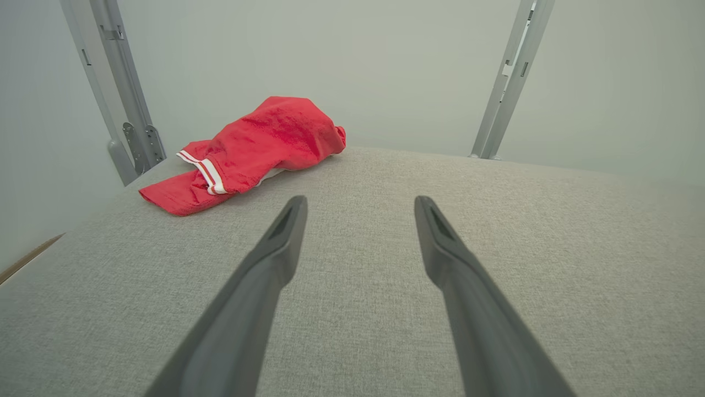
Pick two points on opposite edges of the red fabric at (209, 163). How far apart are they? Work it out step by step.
Real size ≈ 23.9 cm
Endpoints: (140, 192), (327, 116)
Size in the image = √((327 - 140)² + (192 - 116)²) = 202 px
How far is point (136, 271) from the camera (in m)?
0.226
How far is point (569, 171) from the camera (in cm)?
46.1
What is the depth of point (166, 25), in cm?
64.2
